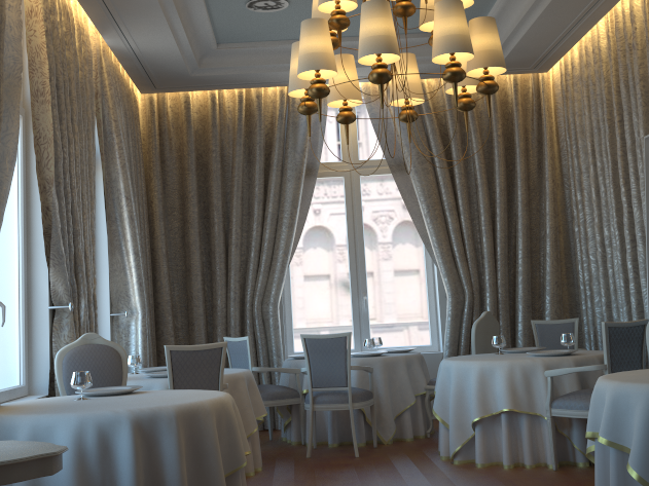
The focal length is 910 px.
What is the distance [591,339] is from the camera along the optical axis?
10.4 m

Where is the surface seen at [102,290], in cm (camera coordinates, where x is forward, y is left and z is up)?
(959, 235, -50)

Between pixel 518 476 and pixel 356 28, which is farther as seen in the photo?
pixel 356 28

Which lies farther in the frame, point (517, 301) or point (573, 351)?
point (517, 301)

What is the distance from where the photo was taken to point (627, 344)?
273 inches

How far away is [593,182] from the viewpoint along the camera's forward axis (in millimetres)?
9984

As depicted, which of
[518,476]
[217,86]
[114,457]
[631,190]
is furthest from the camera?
[217,86]

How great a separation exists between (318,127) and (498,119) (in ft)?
7.14

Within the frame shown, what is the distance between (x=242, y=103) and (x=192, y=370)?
5020mm

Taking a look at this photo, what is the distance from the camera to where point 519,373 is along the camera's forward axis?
737 centimetres

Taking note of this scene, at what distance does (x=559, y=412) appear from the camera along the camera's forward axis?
7084 millimetres

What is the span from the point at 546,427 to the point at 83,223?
4077 millimetres

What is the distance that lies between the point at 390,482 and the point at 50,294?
301cm

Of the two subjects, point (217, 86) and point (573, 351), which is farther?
point (217, 86)

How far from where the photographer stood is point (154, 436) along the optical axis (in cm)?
475

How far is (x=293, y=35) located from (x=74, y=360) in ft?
16.0

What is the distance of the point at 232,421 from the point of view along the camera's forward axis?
5.20 meters

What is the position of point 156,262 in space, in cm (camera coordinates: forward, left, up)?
(1068, 197, -23)

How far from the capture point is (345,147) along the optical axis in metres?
11.4

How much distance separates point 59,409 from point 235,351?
4.46 m

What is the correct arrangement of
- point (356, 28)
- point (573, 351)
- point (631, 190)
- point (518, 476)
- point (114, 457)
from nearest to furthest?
point (114, 457) < point (518, 476) < point (573, 351) < point (631, 190) < point (356, 28)

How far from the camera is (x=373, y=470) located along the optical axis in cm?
756

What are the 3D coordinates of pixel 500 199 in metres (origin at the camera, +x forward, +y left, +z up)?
(10.91, -2.08, 0.52)
